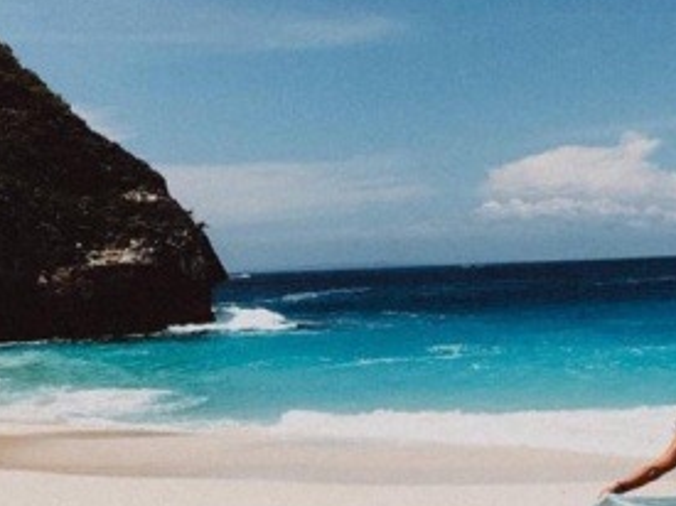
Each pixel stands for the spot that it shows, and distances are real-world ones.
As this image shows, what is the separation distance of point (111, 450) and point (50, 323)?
95.7 ft

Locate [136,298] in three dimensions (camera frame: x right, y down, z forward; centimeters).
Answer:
(-936, 232, 4835)

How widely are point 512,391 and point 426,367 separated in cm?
740

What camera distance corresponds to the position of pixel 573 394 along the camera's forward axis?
2521 cm

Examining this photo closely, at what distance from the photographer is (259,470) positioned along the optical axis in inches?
612

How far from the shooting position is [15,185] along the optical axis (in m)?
46.3

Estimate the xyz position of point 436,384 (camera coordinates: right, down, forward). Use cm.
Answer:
(290, 388, 2839)

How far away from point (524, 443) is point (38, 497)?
871cm

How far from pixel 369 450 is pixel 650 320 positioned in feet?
131

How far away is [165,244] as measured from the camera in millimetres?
49515

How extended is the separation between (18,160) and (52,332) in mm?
8090

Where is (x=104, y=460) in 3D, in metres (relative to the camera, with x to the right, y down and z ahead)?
(-3.86, 3.53, 16.87)

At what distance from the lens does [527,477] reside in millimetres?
14011

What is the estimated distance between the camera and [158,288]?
49.1m

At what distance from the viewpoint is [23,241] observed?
45.1 m

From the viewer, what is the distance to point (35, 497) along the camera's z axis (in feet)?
43.7

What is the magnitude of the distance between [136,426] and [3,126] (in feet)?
101

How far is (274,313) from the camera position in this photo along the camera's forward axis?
6971cm
